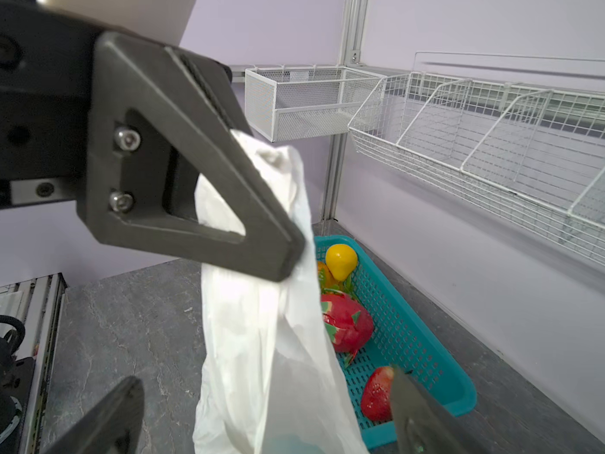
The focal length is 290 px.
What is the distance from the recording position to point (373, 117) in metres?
0.657

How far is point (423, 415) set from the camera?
0.270 ft

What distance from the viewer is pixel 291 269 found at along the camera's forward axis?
0.268 ft

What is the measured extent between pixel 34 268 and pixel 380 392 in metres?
0.711

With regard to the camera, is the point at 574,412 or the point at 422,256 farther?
the point at 422,256

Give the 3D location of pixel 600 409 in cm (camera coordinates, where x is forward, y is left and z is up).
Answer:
(48.5, -43.1, -25.1)

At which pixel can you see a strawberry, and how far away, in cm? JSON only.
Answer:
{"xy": [377, 392], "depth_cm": 43.3}

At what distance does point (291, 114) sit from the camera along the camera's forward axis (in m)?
0.558

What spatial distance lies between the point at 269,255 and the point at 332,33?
2.513ft

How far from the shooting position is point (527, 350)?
553mm

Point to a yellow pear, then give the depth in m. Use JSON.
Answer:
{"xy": [340, 260], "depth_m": 0.568}

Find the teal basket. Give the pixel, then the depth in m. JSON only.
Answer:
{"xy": [427, 363], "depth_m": 0.436}

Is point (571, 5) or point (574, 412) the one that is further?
point (574, 412)

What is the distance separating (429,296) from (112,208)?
0.704 metres

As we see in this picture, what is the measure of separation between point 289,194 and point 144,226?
53 mm

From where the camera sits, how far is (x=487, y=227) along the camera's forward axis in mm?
573

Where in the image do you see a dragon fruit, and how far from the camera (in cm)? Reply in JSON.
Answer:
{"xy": [348, 321], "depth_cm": 47.2}

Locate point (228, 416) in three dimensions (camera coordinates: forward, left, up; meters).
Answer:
(0.094, 0.025, -0.059)

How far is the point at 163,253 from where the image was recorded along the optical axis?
94 mm

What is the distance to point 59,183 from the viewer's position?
0.100m

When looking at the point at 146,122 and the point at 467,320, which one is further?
the point at 467,320
